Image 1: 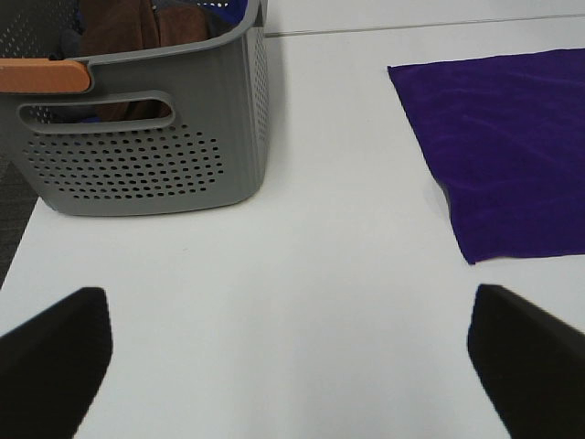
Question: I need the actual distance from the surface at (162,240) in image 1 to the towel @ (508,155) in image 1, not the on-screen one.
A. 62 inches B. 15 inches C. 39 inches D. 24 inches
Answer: B

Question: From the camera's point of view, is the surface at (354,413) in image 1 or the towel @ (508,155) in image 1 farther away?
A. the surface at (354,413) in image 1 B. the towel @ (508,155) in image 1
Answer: B

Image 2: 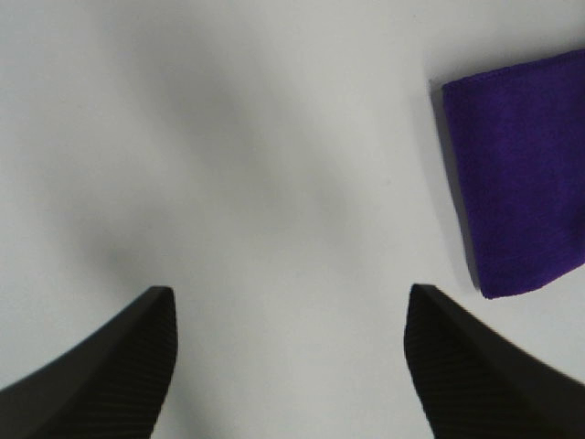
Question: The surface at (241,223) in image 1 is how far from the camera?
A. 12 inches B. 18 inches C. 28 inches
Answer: B

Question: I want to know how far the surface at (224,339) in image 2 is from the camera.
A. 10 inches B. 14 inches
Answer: A

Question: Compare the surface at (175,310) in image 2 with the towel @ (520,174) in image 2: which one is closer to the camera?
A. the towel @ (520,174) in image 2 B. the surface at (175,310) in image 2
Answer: B

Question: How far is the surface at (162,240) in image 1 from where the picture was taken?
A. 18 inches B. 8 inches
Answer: A

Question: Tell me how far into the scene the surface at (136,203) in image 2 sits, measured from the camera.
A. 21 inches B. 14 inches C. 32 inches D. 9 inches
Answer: D

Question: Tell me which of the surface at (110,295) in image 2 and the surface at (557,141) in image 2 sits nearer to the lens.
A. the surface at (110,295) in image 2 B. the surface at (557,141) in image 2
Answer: A

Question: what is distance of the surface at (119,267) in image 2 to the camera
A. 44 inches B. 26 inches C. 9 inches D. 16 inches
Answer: C

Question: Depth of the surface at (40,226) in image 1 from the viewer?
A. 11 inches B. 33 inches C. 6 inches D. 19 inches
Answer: D

